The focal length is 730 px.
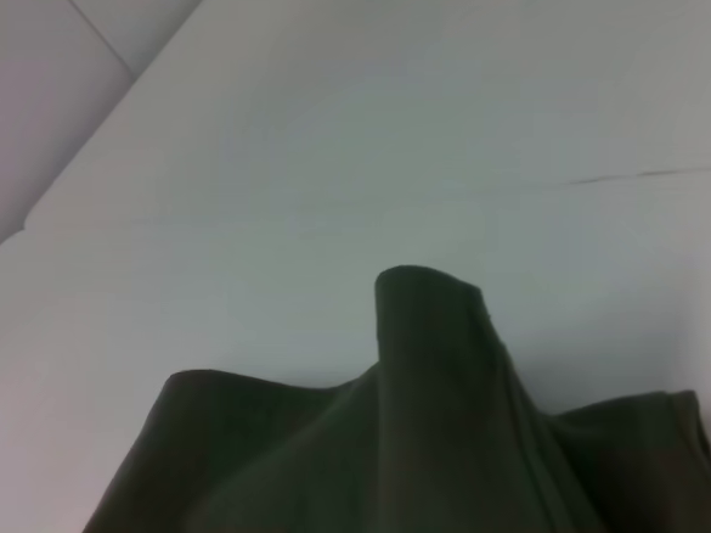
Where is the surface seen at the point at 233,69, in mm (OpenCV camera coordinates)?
(-113, -183, 695)

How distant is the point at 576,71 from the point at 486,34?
0.099 meters

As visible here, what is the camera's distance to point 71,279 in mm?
572

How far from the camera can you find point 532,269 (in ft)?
1.066

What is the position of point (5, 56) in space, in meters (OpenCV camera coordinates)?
(-0.338, -0.203, 0.730)

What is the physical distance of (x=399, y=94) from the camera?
500 mm

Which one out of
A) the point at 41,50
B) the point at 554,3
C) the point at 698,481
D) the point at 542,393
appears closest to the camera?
the point at 698,481

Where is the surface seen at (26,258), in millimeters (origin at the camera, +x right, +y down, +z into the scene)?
(-284, -7, 648)

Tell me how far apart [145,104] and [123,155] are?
0.091m

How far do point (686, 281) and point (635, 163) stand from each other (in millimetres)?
79

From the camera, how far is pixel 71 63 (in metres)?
0.782

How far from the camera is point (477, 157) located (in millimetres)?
404

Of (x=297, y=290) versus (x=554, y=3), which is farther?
(x=554, y=3)

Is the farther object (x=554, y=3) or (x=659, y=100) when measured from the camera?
(x=554, y=3)

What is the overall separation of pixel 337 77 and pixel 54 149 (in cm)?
35.9

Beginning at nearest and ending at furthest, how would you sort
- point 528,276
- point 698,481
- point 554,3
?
point 698,481, point 528,276, point 554,3

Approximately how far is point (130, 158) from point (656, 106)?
475 millimetres

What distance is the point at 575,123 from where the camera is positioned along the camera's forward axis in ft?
1.247

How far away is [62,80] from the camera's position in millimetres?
776

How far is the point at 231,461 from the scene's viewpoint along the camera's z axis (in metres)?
0.320

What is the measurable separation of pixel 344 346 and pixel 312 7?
44.4 centimetres

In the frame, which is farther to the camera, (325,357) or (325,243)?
(325,243)

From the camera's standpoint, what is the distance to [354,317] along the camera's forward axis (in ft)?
1.198
